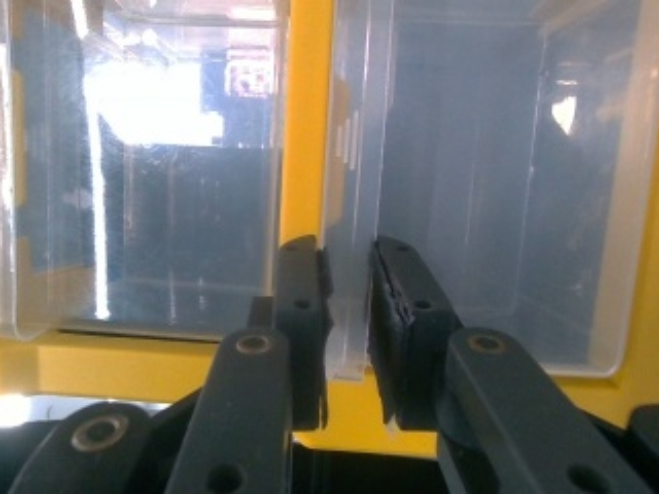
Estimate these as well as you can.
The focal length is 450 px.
**Question:** How far is the spot at pixel (x=264, y=313) from where the picture was taken?
**Answer:** 8.7 centimeters

**Question:** From where the camera stands, is the spot at pixel (x=272, y=375) or the spot at pixel (x=241, y=44) closer?
**Answer:** the spot at pixel (x=272, y=375)

**Question:** How far from the camera would you say the spot at pixel (x=507, y=56) is?
**Answer:** 10.7 centimeters

